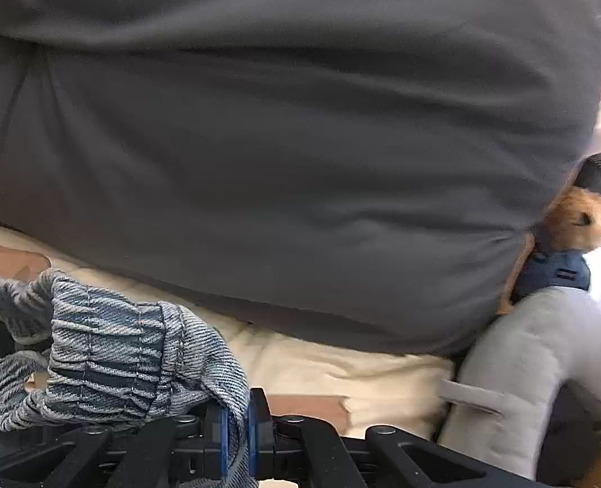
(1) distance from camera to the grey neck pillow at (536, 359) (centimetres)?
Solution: Around 29.5 cm
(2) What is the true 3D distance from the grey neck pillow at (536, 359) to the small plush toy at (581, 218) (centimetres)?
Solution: Around 16.6 cm
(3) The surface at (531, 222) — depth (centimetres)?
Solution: Around 35.3 cm
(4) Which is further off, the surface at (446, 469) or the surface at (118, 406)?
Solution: The surface at (118, 406)
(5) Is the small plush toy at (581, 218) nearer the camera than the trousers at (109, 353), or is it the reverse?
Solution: The trousers
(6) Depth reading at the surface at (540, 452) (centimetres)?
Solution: Around 29.8 cm
